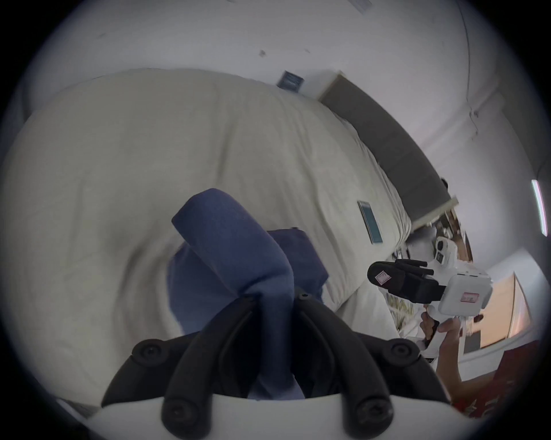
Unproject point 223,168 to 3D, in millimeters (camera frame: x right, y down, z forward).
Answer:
(-108, -108, 317)

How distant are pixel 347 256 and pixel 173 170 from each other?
1.444 feet

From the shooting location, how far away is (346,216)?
0.458 metres

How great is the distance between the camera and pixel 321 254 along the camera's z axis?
0.347 meters

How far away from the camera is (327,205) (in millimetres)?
430

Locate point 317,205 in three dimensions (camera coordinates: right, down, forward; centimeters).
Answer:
(10.8, -3.8, 40.8)

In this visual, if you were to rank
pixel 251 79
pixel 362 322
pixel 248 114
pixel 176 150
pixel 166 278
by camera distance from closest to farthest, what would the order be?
1. pixel 166 278
2. pixel 176 150
3. pixel 362 322
4. pixel 248 114
5. pixel 251 79

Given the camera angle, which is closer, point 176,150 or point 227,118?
point 176,150

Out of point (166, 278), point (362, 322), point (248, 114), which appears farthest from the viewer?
point (248, 114)

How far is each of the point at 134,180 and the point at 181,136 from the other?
0.497 ft

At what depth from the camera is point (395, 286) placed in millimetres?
184

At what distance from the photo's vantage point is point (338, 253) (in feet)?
1.223

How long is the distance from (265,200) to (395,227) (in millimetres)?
652

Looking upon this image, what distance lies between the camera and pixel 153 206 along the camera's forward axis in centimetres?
21.8

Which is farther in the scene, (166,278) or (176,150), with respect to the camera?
(176,150)

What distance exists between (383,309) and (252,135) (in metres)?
0.607

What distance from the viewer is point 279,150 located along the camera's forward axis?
437 millimetres

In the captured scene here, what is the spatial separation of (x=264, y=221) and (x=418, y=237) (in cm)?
184.6

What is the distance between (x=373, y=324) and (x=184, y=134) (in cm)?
65.4

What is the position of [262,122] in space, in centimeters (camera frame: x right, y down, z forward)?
(-4.3, -32.0, 47.0)

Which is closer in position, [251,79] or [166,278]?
[166,278]

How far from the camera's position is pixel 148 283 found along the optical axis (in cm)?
17.2

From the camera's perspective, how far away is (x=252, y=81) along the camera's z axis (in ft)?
2.278
